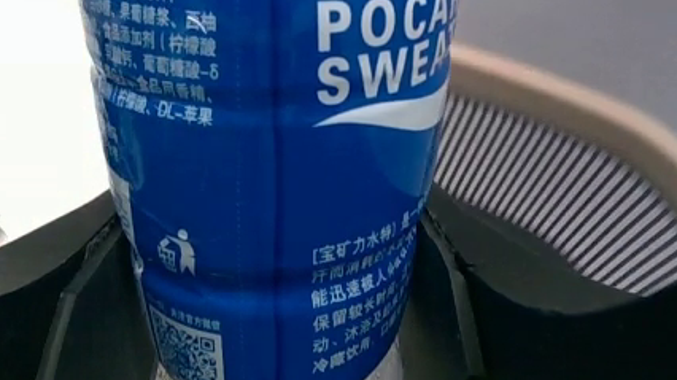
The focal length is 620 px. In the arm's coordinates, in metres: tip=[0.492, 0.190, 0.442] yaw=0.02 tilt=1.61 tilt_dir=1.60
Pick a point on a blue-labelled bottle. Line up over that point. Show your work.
Blue-labelled bottle: at (272, 137)
Going straight down, the gripper lands at: (285, 167)
Error right in the image: about -0.005 m
Error up in the image: about -0.039 m (measured in the arm's xy plane; from this camera angle, the point appears above the landing spot)
Image right, in the arm's axes = (cos(yaw), sin(yaw)) = (cos(0.02), sin(0.02)) = (1.000, 0.020)
Image up, in the arm's axes = (-sin(yaw), cos(yaw)) = (-0.020, 1.000)
Move = error right * image right + error up * image up = -0.005 * (1.000, 0.020) + (-0.039) * (-0.020, 1.000) = (-0.004, -0.039) m
New position = tip + move = (0.492, 0.190) + (-0.004, -0.039) = (0.488, 0.151) m
Distance to move = sqrt((-0.004)^2 + (-0.039)^2) = 0.039 m
Lined up before moving (within 0.02 m)? 0.039 >= 0.02, so no
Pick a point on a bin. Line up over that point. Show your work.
Bin: at (596, 118)
Going straight down, the gripper lands at: (285, 167)
Error right in the image: about 0.160 m
Error up in the image: about 0.115 m
Image right, in the arm's axes = (cos(yaw), sin(yaw)) = (cos(0.02), sin(0.02)) = (1.000, 0.020)
Image up, in the arm's axes = (-sin(yaw), cos(yaw)) = (-0.020, 1.000)
Move = error right * image right + error up * image up = 0.160 * (1.000, 0.020) + 0.115 * (-0.020, 1.000) = (0.158, 0.118) m
New position = tip + move = (0.492, 0.190) + (0.158, 0.118) = (0.650, 0.308) m
Distance to move = sqrt(0.158^2 + 0.118^2) = 0.197 m
Lined up before moving (within 0.02 m)? 0.197 >= 0.02, so no
